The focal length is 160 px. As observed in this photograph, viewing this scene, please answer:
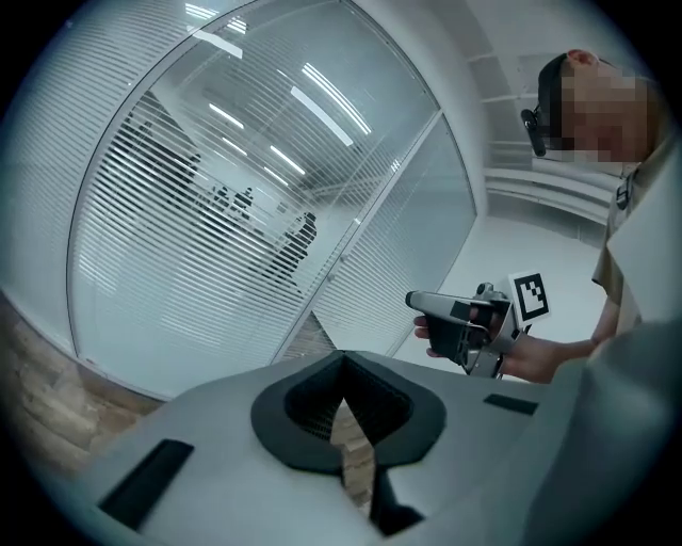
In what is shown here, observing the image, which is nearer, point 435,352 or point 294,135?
point 435,352

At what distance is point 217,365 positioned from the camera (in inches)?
23.57

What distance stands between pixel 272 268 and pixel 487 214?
2353mm

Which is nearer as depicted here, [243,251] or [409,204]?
[243,251]

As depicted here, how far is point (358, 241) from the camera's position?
30.90 inches

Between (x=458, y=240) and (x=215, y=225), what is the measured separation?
5.932 feet

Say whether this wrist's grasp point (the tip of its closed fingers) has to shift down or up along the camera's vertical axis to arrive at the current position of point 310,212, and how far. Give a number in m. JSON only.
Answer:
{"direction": "up", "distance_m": 0.298}

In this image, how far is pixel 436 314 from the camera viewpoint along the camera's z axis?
174mm

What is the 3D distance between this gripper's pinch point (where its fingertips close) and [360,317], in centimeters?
90.1

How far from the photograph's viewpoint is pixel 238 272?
55.1cm

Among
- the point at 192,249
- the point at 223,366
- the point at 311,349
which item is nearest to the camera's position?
the point at 192,249

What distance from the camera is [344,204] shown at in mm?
680

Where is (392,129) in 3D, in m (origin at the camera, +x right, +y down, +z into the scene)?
(0.267, -0.749, 0.651)

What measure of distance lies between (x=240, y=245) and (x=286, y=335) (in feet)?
1.550

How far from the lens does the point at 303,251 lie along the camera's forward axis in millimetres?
661

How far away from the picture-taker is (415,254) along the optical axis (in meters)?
1.048

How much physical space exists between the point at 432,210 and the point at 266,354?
1357 mm

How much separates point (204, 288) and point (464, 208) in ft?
6.394

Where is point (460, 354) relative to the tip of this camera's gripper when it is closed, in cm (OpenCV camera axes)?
(15.4, 5.7, 6.5)

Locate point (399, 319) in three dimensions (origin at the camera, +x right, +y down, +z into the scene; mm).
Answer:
(461, 368, 1216)

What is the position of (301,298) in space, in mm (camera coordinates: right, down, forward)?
(-186, 115, 724)

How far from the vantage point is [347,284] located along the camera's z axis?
0.839 m

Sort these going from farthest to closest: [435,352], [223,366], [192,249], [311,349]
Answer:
[311,349] > [223,366] > [192,249] > [435,352]

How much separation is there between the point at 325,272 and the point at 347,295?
0.678ft

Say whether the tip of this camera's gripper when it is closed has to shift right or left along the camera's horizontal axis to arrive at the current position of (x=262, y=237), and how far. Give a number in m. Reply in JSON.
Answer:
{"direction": "left", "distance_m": 0.302}

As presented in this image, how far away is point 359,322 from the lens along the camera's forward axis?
0.987 m

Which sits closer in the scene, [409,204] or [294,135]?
[294,135]
